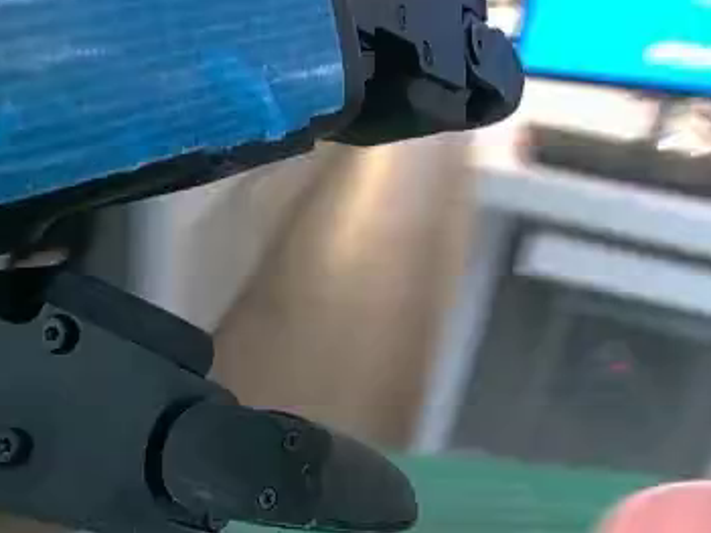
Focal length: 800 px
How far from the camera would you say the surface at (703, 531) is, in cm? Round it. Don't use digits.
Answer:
Thirty-nine centimetres
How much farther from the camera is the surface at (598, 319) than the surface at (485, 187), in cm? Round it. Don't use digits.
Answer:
Eighteen centimetres
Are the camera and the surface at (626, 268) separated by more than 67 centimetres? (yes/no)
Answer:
Yes
